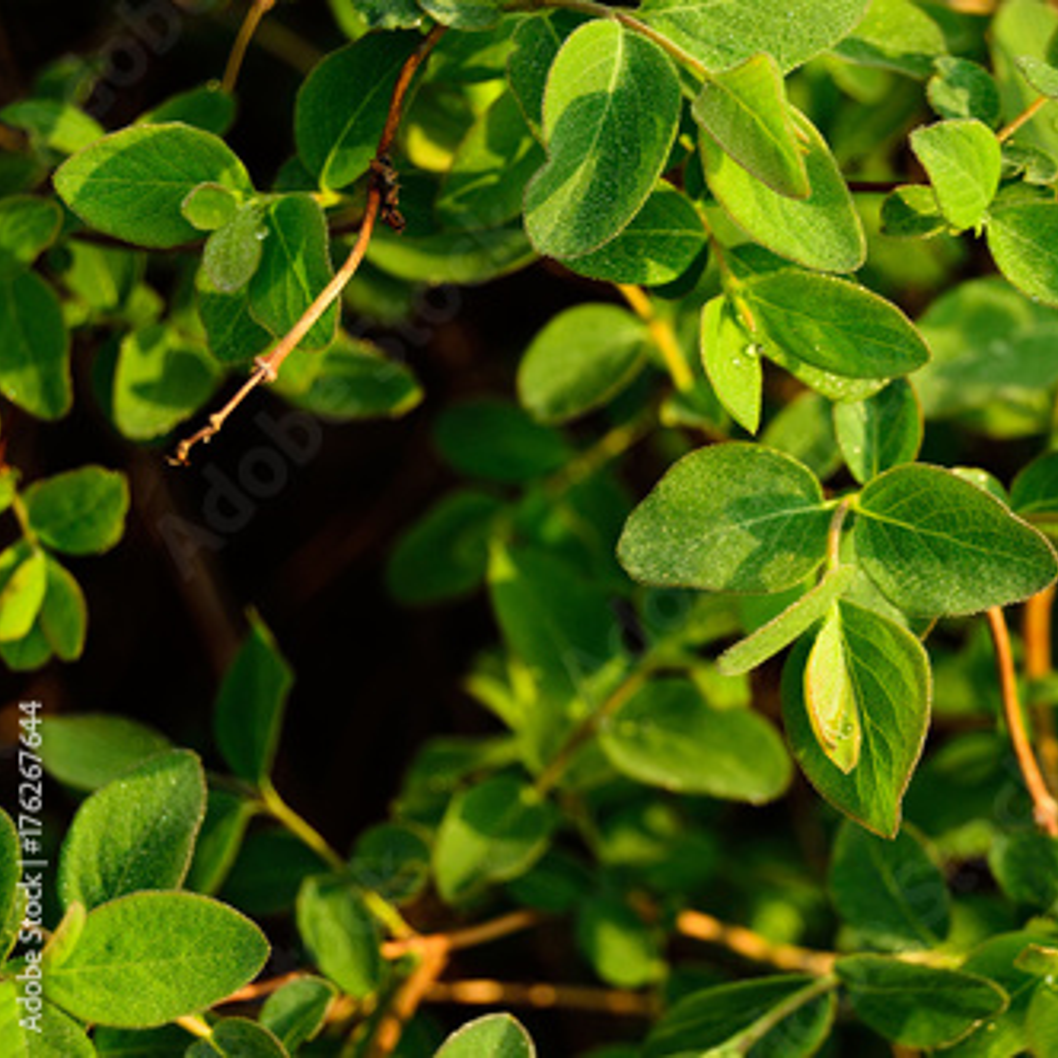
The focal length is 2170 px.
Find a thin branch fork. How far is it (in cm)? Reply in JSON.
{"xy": [345, 272], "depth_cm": 29.6}
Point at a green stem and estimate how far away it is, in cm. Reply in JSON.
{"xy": [329, 855], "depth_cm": 36.8}
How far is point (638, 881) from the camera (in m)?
0.395
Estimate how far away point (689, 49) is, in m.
0.286
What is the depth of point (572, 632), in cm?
37.2
